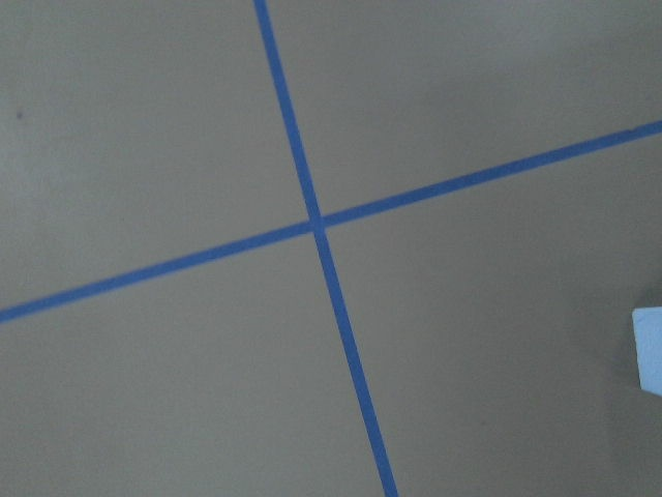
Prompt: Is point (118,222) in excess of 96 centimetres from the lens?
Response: No.

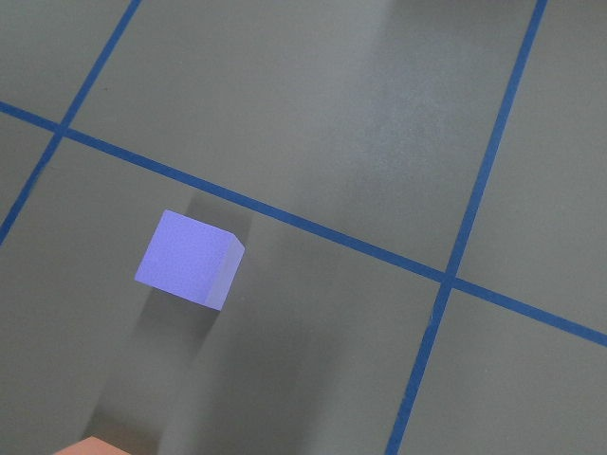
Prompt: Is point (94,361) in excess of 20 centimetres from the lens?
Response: Yes.

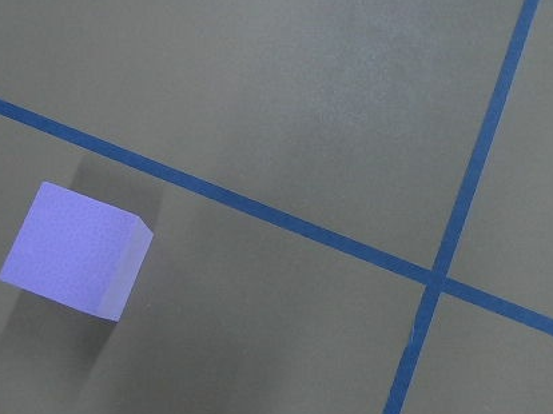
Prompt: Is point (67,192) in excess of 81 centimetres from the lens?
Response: No.

